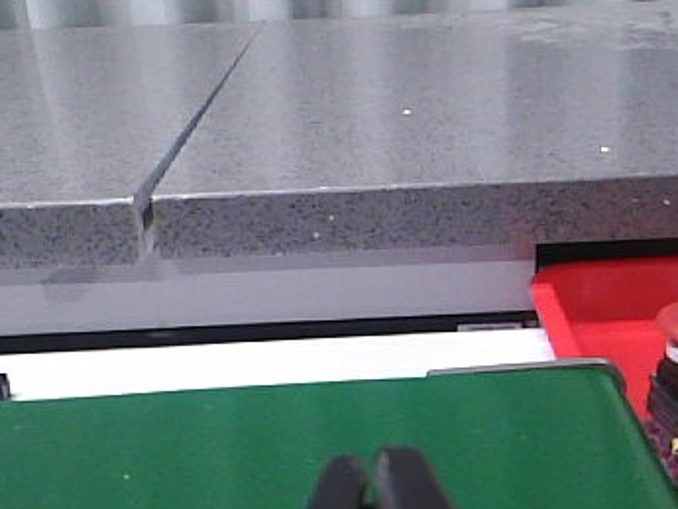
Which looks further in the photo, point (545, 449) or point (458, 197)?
point (458, 197)

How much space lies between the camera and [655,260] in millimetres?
550

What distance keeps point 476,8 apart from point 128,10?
1.332 ft

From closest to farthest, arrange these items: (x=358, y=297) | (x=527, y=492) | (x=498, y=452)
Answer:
(x=527, y=492), (x=498, y=452), (x=358, y=297)

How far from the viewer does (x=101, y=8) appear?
1.16 metres

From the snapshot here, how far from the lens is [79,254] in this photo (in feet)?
1.79

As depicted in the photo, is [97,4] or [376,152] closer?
[376,152]

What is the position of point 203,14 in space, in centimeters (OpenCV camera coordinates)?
(-16.1, -28.4, 115.9)

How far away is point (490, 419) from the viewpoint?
357 millimetres

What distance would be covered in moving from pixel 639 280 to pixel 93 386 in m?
0.31

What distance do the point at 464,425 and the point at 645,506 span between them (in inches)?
2.87

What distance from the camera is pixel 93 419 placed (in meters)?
0.38

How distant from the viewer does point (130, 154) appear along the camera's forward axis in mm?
613

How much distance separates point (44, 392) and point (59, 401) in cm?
15.9

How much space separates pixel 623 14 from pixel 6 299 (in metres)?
0.72

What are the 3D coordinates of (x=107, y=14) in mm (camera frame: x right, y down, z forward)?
(-273, -283, 1159)

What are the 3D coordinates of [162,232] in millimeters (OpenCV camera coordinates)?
(-98, -12, 542)

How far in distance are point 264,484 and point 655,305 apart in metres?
0.31

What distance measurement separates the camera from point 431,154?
22.91 inches

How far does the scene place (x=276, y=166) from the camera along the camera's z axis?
574 millimetres

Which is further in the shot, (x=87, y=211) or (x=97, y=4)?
(x=97, y=4)

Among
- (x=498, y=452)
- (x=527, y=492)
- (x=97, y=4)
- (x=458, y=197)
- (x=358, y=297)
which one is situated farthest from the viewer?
(x=97, y=4)

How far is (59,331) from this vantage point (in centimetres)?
58.6
